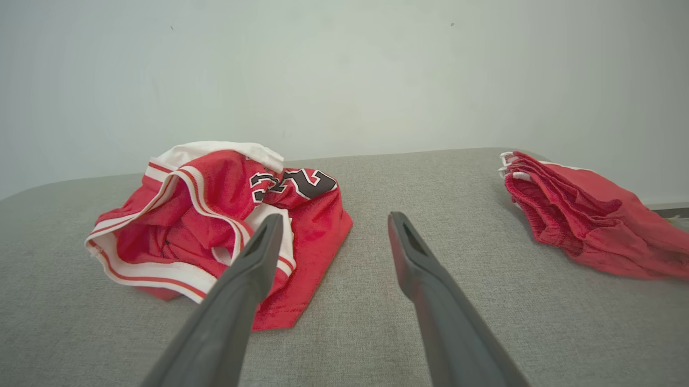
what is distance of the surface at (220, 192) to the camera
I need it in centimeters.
22.6
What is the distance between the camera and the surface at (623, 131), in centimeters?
63.4
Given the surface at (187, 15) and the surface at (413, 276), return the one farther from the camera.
surface at (187, 15)
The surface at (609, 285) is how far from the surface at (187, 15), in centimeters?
77.9
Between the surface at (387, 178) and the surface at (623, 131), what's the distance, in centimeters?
71.0
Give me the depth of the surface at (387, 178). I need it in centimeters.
37.9
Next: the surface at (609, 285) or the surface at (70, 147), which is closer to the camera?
surface at (609, 285)
